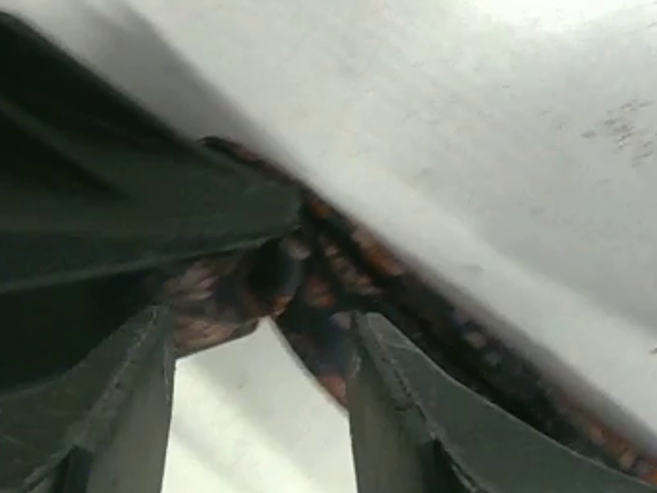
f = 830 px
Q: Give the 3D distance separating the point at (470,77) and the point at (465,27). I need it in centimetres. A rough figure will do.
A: About 1 centimetre.
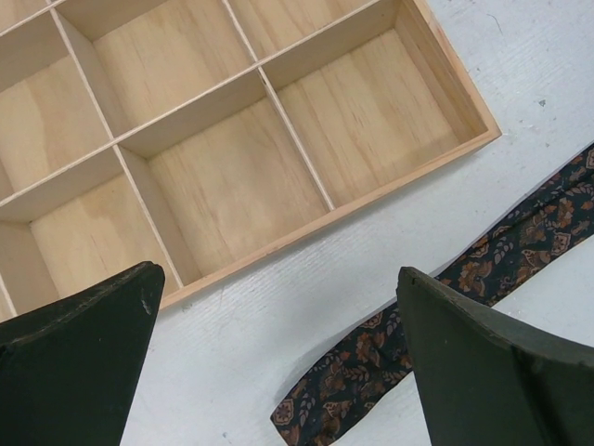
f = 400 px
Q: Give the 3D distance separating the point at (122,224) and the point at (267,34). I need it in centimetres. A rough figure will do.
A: About 18 centimetres.
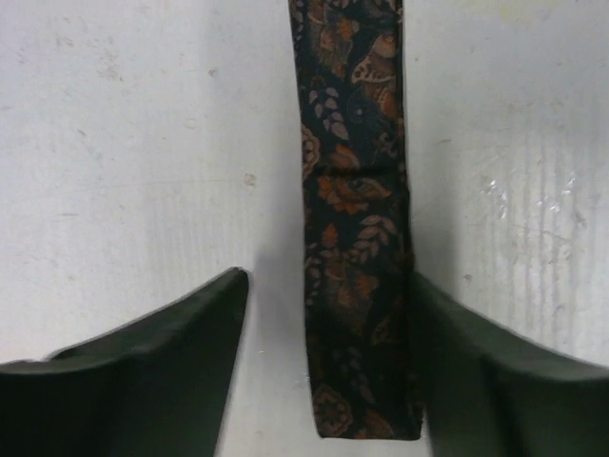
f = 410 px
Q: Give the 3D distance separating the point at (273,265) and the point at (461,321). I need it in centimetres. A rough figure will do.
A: About 9 centimetres.
